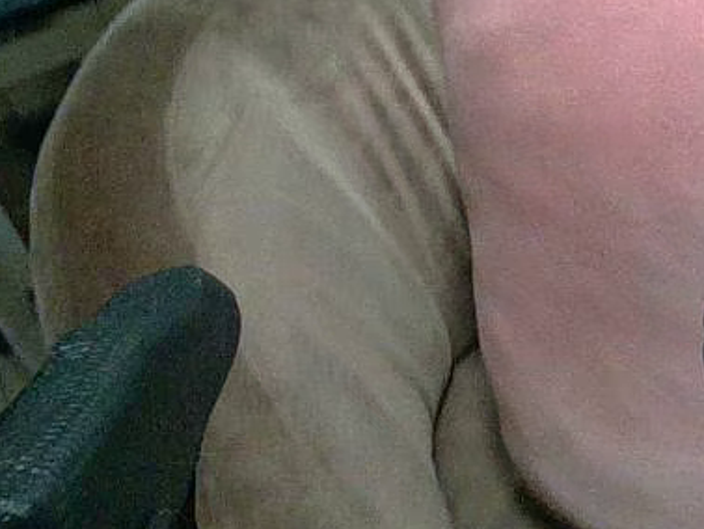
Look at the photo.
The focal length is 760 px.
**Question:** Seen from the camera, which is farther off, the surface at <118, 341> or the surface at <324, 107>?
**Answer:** It would be the surface at <324, 107>.

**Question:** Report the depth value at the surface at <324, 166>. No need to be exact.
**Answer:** About 0.52 m from the camera.

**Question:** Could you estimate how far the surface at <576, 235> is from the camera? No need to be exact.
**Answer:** 0.36 m.

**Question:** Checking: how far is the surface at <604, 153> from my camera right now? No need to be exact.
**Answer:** Close to 0.33 m.

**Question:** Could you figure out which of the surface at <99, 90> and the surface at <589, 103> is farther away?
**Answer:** Probably the surface at <99, 90>.

